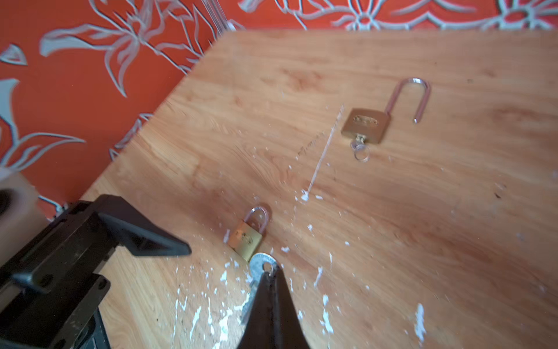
Question: Between the ringed key @ column 359, row 149 and the spot at pixel column 316, row 75, which is further from where the shot was taken?
Answer: the spot at pixel column 316, row 75

Question: How far back from the lens is the spot at pixel column 221, row 334 in millimetres?
Answer: 256 mm

Question: Estimate how far from the lens the spot at pixel column 47, row 109 is. Use millimetres.
Answer: 484 mm

Question: From where this photo was taken, how far away is the spot at pixel column 109, row 27 in millimetres?
Answer: 517 mm

Question: Given the spot at pixel column 408, row 195 and the spot at pixel column 384, row 336, return the one closer to the camera.
Answer: the spot at pixel column 384, row 336

Question: Tell me the distance between the camera and the spot at pixel column 292, row 321. Use millimetres.
Answer: 64 mm

